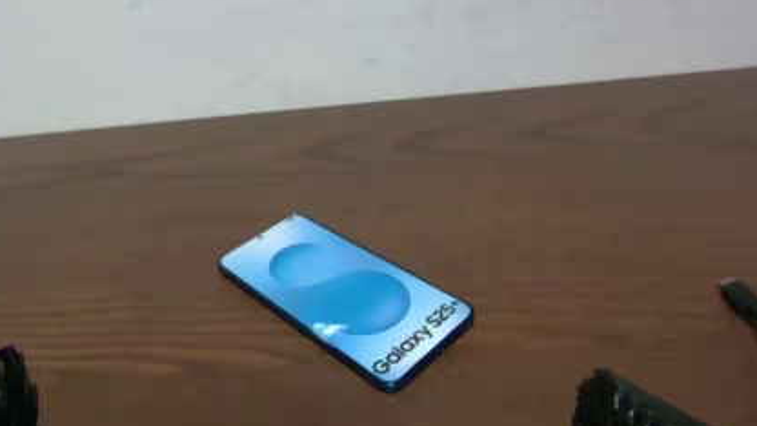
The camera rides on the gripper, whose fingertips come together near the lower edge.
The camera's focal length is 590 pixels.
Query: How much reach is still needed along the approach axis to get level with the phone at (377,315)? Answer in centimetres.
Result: Roughly 20.2 centimetres ahead of the tips.
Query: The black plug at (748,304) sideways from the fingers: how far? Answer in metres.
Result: About 0.238 metres to the right.
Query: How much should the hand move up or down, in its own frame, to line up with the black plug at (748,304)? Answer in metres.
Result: Move the gripper 0.116 metres down.
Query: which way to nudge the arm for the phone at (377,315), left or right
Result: Right, I think.
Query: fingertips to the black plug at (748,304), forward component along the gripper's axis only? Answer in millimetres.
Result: About 185 millimetres.
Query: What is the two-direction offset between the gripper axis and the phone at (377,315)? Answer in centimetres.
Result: Move 4.3 centimetres to the right and 13.6 centimetres down.
